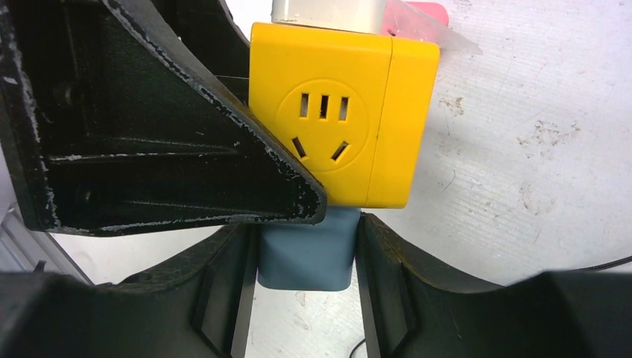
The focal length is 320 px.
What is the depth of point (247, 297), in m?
0.118
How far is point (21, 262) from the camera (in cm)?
47.4
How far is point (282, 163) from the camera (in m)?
0.101
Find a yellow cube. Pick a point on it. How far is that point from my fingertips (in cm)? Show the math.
Where the fingertips would meet: at (307, 218), depth ≈ 14.9 cm
Yellow cube: at (340, 83), depth ≈ 9.9 cm
Forward = object depth - fingertip depth = 9.9 - 14.9 = -5.0 cm
Right of the fingertips ≈ 1.1 cm
Down from the fingertips ≈ -4.7 cm
Total distance = √(forward² + right² + down²) = √((-5.0)² + 1.1² + (-4.7)²) = 6.9 cm
